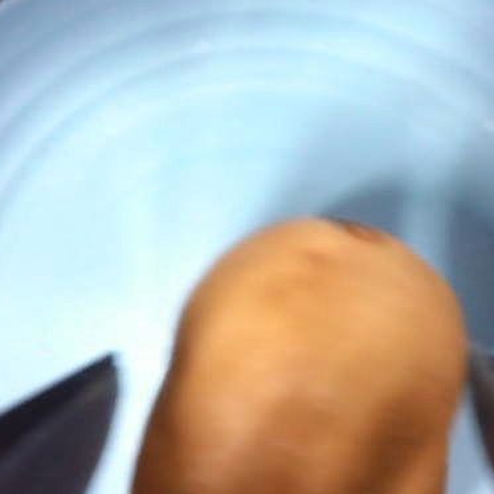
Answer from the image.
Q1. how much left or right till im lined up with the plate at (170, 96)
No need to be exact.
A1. Left: 0.03 metres.

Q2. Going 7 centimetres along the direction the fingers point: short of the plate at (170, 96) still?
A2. No.

